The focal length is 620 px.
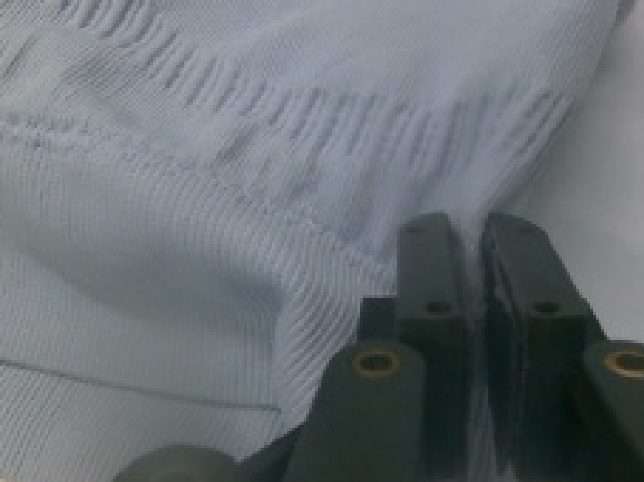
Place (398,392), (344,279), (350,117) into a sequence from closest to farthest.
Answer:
(398,392), (344,279), (350,117)

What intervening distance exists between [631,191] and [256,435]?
0.312ft

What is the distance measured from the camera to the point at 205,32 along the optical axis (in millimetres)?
168

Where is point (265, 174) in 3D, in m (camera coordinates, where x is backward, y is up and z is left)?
(-0.131, 0.014, 0.011)

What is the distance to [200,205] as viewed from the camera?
0.410 feet

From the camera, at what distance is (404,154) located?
0.119 metres

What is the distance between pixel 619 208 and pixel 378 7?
77 millimetres

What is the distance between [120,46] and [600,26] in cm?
12.3

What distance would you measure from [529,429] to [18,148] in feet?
0.426

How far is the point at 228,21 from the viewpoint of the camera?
16.8cm

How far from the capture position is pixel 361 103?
13.2 cm

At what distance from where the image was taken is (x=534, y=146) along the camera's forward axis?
4.32 inches

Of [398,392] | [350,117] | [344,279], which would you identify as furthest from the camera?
[350,117]

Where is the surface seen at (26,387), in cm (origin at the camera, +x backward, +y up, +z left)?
(-12.2, -2.7, 5.3)

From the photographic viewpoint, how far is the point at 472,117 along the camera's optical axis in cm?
11.5

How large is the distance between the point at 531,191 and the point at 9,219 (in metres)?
0.115

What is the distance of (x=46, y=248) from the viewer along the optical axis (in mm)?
140

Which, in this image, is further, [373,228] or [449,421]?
[373,228]

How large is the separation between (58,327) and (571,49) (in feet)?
0.380

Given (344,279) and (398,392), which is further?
(344,279)

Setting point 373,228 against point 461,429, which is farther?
point 373,228

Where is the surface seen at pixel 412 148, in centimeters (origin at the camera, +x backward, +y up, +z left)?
(-11.9, 1.8, -1.8)

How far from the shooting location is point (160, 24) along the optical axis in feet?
0.564
